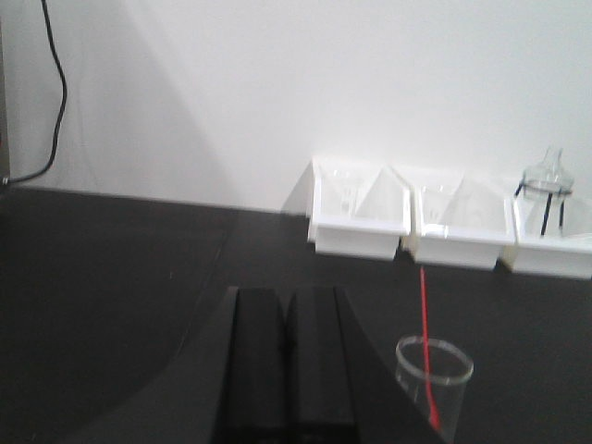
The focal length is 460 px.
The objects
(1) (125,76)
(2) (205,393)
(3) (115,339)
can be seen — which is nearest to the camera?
(2) (205,393)

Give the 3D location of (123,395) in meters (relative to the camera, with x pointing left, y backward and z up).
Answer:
(0.133, -0.380, -0.159)

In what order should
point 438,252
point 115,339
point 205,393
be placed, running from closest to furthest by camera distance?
1. point 205,393
2. point 115,339
3. point 438,252

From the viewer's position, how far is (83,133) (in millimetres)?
885

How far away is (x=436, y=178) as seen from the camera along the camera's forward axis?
0.905 meters

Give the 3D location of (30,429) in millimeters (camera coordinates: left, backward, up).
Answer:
(185, -335, -166)

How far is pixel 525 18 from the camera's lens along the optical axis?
83.4 centimetres

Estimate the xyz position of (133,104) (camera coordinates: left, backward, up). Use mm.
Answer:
(288, -872, 187)

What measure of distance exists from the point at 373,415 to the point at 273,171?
84.4 centimetres

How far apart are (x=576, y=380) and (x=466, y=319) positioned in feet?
0.423

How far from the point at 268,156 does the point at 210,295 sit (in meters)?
0.403

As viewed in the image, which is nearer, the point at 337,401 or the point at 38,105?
the point at 337,401

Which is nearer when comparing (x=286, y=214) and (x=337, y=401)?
(x=337, y=401)

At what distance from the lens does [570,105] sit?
34.50 inches

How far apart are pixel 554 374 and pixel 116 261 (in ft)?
1.764

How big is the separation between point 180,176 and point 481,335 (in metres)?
0.610

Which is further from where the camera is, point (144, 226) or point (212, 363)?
point (144, 226)

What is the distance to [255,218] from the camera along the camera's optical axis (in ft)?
2.813

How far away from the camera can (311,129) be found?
0.887 metres

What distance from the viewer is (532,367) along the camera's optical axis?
0.482 m

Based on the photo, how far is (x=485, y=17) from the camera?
2.734 ft

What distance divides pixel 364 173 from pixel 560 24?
1.440 feet

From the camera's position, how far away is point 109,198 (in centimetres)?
88.9
